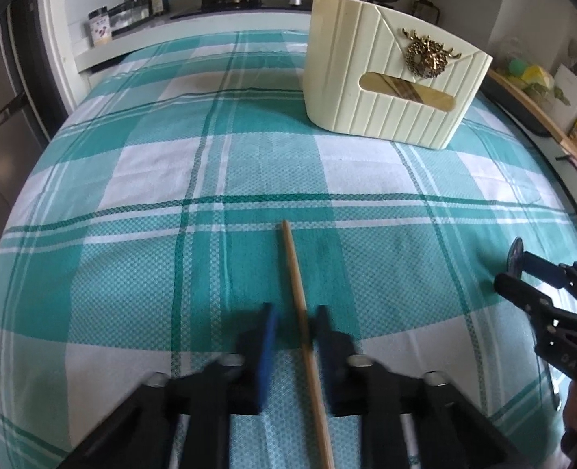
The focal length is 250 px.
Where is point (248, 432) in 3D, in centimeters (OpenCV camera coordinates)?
(-2.0, 9.3, 9.0)

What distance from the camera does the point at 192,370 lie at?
105mm

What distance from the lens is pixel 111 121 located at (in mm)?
222

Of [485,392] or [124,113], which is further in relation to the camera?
[124,113]

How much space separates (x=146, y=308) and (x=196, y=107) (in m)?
0.21

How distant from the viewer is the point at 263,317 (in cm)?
10.6

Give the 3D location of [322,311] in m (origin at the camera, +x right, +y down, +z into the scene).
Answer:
(0.016, 0.036, 0.113)

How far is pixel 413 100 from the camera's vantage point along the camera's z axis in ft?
0.59

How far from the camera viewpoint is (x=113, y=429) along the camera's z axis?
3.9cm

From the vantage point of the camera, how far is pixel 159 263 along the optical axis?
0.442 feet

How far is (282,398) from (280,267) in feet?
0.23

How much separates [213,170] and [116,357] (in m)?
0.14

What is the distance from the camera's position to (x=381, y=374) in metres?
0.07

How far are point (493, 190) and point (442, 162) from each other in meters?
0.07

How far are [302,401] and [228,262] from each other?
8.5 centimetres

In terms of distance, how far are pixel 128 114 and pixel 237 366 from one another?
0.30m

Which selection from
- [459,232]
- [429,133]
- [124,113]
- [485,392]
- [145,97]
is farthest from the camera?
[145,97]

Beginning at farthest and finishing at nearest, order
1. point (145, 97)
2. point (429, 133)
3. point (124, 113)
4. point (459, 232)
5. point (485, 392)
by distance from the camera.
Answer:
point (145, 97), point (124, 113), point (429, 133), point (459, 232), point (485, 392)

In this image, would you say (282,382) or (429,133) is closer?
(282,382)

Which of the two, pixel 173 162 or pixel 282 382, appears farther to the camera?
pixel 173 162

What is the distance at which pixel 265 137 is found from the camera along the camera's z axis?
0.669ft

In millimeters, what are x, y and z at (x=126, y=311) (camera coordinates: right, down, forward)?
(-92, 42, 117)

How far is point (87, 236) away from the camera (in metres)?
0.14
